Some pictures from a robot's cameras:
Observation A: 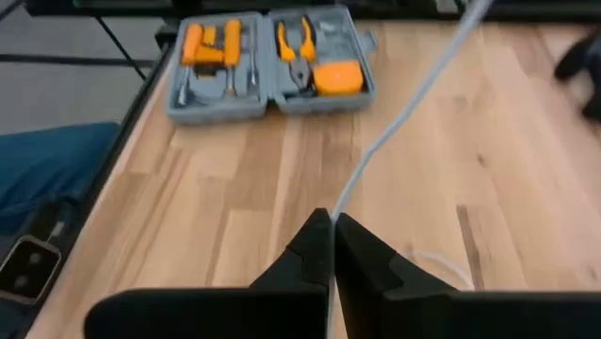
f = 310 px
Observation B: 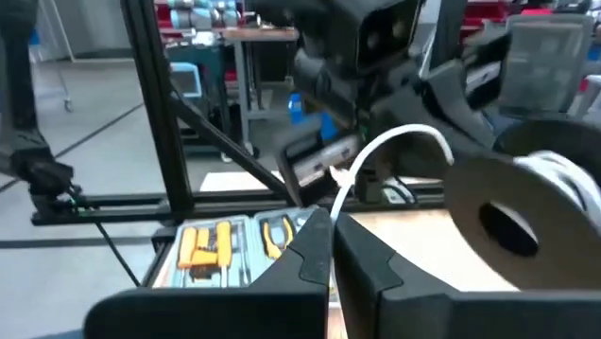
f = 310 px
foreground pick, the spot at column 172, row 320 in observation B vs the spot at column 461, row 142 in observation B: spot at column 172, row 320 in observation B
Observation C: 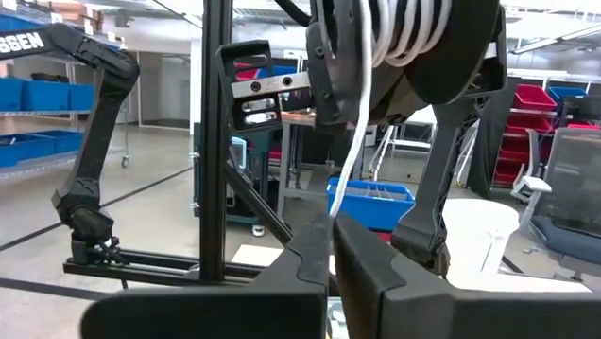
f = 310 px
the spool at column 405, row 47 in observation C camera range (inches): 3.4
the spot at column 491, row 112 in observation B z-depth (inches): 74.0
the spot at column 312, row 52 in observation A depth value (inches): 15.7
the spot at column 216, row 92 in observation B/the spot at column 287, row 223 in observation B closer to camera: spot at column 287, row 223 in observation B
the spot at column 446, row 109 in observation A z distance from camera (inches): 14.4
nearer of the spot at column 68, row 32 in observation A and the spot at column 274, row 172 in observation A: spot at column 274, row 172 in observation A
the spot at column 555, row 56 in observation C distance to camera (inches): 160.4
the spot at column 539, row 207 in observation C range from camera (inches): 72.3
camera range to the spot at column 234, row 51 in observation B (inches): 89.2
